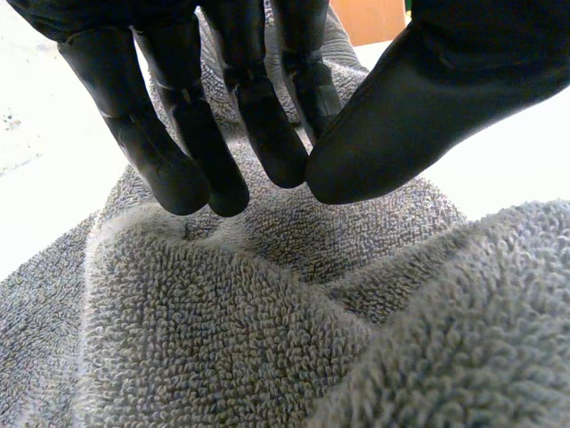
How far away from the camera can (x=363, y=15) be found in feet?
3.611

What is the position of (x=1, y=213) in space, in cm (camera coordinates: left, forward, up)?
(36.8, 44.8, 0.4)

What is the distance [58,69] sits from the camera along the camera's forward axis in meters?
0.632

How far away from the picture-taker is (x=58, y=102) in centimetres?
63.9

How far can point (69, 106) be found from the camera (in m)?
0.654

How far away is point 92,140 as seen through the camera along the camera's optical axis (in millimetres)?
640

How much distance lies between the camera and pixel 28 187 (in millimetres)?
509

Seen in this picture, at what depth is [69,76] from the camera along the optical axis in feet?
2.123

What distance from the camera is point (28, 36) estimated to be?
0.593 m

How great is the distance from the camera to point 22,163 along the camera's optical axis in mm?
608
